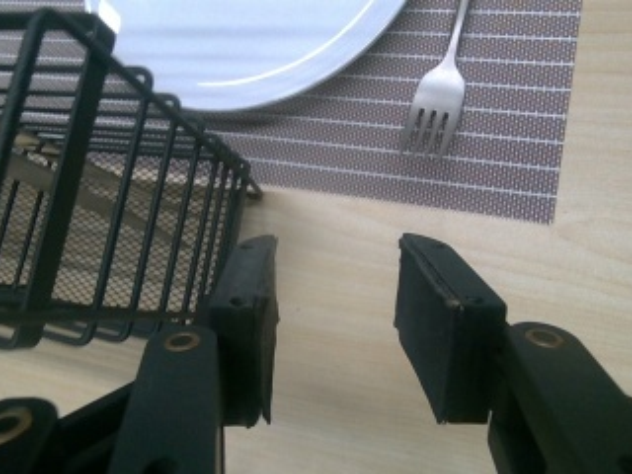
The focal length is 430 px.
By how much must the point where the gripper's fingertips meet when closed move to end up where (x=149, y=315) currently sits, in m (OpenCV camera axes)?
(-0.057, 0.016, 0.019)

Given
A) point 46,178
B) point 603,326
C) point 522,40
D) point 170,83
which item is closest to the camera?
point 46,178

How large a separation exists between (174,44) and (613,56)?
0.734 ft

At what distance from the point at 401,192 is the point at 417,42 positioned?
79 mm

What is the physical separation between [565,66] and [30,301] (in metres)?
0.231

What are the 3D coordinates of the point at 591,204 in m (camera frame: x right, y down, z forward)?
(0.121, -0.014, 0.193)

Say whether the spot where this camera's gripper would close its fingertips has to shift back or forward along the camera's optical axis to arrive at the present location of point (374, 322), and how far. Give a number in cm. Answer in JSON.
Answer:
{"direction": "forward", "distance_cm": 9.2}

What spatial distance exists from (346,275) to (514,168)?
9.2 cm

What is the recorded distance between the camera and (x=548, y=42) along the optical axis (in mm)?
207

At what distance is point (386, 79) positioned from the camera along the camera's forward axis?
220 millimetres

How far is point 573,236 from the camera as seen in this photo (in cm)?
19.2

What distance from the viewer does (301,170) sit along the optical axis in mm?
223

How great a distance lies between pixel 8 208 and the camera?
0.250 m

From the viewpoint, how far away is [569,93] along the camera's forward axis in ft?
0.662

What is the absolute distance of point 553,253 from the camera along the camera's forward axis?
19.3cm

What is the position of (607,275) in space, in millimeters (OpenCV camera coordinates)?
(125, 17, 187)

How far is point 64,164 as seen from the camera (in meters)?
0.095

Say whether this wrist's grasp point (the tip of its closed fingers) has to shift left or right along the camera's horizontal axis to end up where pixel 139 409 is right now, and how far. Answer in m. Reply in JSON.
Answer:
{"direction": "left", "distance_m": 0.028}

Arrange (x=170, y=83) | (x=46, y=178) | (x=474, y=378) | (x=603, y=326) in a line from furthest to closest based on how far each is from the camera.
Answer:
(x=170, y=83) > (x=603, y=326) > (x=46, y=178) > (x=474, y=378)

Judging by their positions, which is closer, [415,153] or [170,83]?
[415,153]

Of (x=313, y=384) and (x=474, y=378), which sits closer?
(x=474, y=378)

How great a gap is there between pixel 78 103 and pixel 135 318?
0.062 m

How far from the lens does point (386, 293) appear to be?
205 millimetres

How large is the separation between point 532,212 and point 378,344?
0.092m

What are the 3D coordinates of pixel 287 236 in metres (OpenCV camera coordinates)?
(-0.015, 0.000, 0.219)

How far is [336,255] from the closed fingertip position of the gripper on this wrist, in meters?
0.100
